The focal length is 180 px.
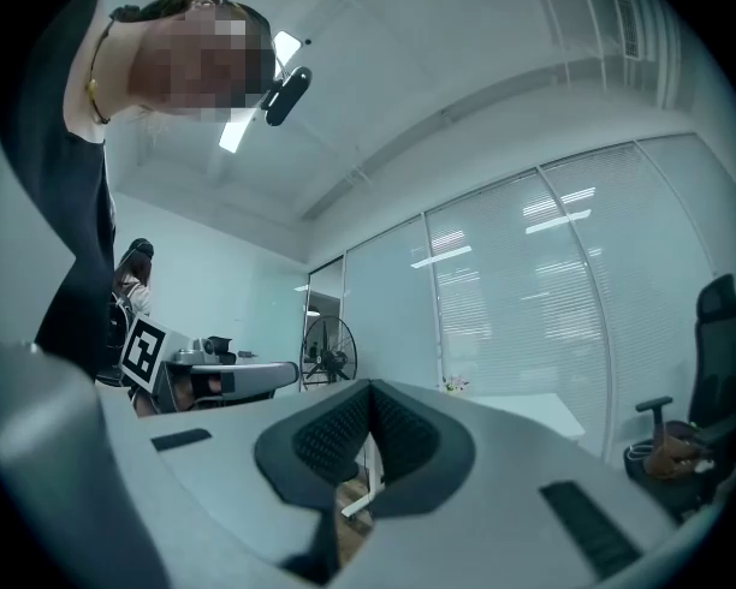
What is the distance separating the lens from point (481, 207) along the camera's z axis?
3.917 feet

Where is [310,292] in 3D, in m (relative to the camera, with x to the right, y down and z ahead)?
(-0.850, -0.026, 2.623)

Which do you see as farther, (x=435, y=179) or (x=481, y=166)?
(x=435, y=179)

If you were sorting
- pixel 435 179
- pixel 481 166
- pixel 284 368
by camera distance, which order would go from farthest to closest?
pixel 435 179 > pixel 481 166 > pixel 284 368

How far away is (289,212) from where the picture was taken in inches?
107.99

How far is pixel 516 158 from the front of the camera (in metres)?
1.00

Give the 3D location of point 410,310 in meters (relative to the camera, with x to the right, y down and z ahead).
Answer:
(0.343, 0.131, 1.430)

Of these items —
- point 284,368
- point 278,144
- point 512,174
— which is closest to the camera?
point 284,368

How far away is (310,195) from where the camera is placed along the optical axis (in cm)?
239.7

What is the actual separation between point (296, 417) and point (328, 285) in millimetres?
2360

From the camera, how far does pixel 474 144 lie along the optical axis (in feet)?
4.23

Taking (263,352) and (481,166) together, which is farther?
(263,352)

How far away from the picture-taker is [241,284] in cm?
200.1

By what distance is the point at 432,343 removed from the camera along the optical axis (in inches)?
48.96

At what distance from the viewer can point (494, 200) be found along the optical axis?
112.7cm

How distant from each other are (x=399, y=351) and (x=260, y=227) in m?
2.50

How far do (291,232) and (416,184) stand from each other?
2030mm

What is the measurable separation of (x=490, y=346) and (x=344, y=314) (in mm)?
1392

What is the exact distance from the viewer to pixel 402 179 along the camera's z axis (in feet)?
5.99

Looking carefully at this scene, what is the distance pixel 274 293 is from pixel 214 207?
59.13 inches

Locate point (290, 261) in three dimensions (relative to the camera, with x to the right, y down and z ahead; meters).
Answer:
(-1.170, -0.497, 2.581)

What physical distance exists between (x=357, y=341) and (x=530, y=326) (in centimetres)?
139.5

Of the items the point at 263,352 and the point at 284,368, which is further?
the point at 263,352
